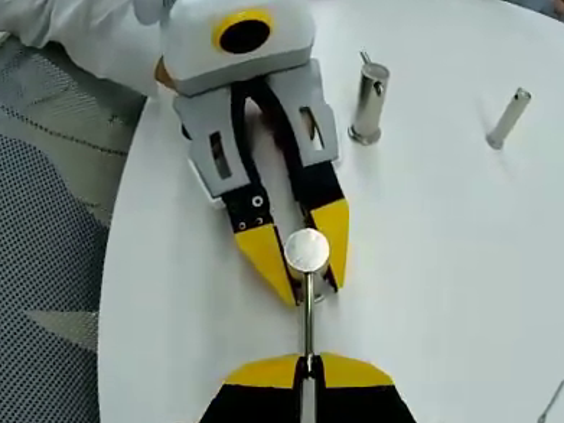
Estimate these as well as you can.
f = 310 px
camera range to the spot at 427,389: 6 inches
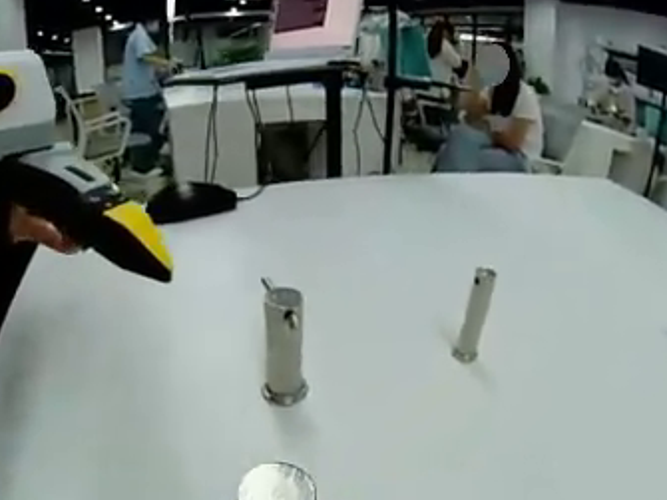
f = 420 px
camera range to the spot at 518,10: 198 inches
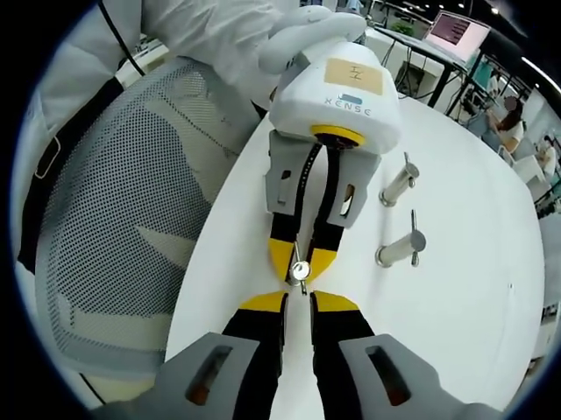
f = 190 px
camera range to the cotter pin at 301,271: 5 inches
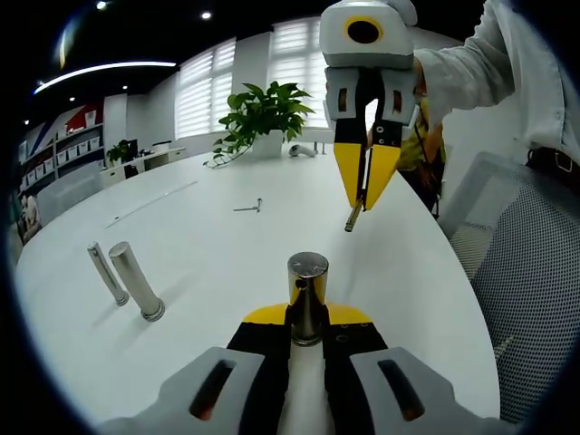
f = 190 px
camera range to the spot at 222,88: 94 inches
